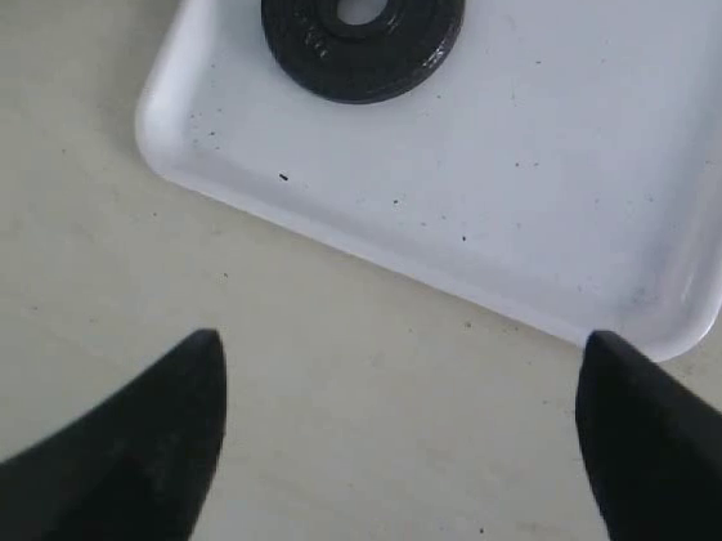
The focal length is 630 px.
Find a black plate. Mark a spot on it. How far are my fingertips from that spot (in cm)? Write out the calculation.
Where the fingertips would meet: pixel (407, 374), depth ≈ 12.0 cm
Black plate: pixel (363, 7), depth ≈ 29.3 cm
Forward = object depth - fingertip depth = 29.3 - 12.0 = 17.3 cm
Right of the fingertips ≈ -2.1 cm
Down from the fingertips ≈ -12.3 cm
Distance = √(forward² + right² + down²) = √(17.3² + (-2.1)² + (-12.3)²) = 21.3 cm
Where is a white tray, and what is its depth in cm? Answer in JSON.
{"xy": [605, 169], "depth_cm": 26.5}
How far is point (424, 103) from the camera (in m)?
0.28
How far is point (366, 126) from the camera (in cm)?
28.7
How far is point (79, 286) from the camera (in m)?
0.30
